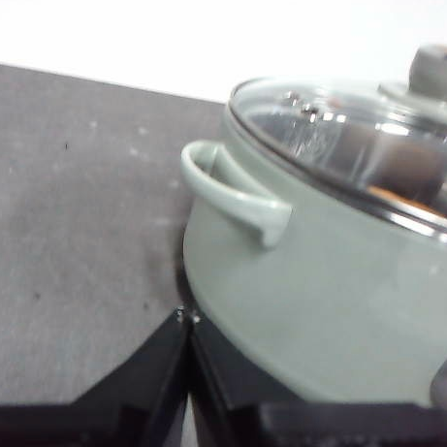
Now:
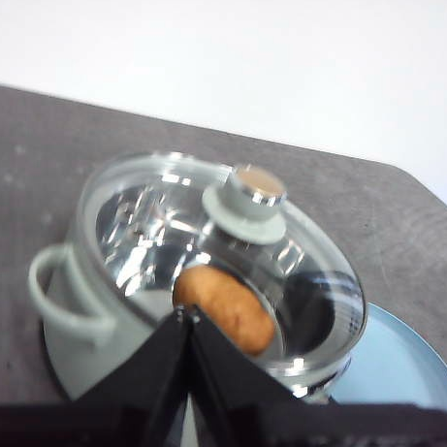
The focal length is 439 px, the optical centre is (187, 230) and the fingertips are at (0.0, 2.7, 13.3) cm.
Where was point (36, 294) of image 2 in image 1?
[192, 169]
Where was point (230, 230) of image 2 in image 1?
[425, 113]
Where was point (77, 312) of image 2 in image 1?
[244, 191]
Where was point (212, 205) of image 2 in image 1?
[396, 90]
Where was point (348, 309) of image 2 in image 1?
out of view
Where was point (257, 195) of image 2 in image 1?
out of view
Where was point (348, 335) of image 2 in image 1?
out of view
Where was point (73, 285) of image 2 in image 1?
[231, 175]
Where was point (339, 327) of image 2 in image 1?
out of view
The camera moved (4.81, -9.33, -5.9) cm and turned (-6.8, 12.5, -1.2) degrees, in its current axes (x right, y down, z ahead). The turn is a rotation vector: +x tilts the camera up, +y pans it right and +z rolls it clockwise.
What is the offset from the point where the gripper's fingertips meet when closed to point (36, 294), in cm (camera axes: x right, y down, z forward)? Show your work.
Same point in image 1: (192, 169)
Lens distortion: small
Without the rotation = (192, 169) rotated by (6.8, -12.5, 1.2) degrees = (96, 112)
Parallax in y = 112 - 294 = -182 px
Pixels from centre = 112 - 230 = -118 px
Depth = (focal length * move down - pixels from centre * move ahead) / parallax = (439 * (-9.33) - (-118) * (-5.9)) / (-182) = (-4095.87 - 696.2) / (-182) = -4792.07 / (-182) = 26.3 cm
Right of the camera = (x - centre x) * depth / focal length = (36 - 187) * 26.3 / 439 = -9.0 cm
Down from the camera = (y - centre y) * depth / focal length = (294 - 230) * 26.3 / 439 = 3.8 cm
From the fingertips = (right, down, depth) - fingertips = (-9.0, 3.8, 26.3) - (0.0, 2.7, 13.3) = (-9.0, 1.1, 13.0) cm
Would closing now pinch that exact spot? no
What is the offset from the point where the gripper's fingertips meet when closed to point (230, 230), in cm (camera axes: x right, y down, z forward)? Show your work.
Same point in image 1: (425, 113)
Lens distortion: small
Without the rotation = (425, 113) rotated by (6.8, -12.5, 1.2) degrees = (321, 72)
Parallax in y = 72 - 230 = -158 px
Pixels from centre = 72 - 230 = -158 px
Depth = (focal length * move down - pixels from centre * move ahead) / parallax = (439 * (-9.33) - (-158) * (-5.9)) / (-158) = (-4095.87 - 932.2) / (-158) = -5028.07 / (-158) = 31.8 cm
Right of the camera = (x - centre x) * depth / focal length = (230 - 187) * 31.8 / 439 = 3.1 cm
Down from the camera = (y - centre y) * depth / focal length = (230 - 230) * 31.8 / 439 = 0.0 cm
From the fingertips = (right, down, depth) - fingertips = (3.1, 0.0, 31.8) - (0.0, 2.7, 13.3) = (3.1, -2.7, 18.5) cm
Would closing now pinch that exact spot? no
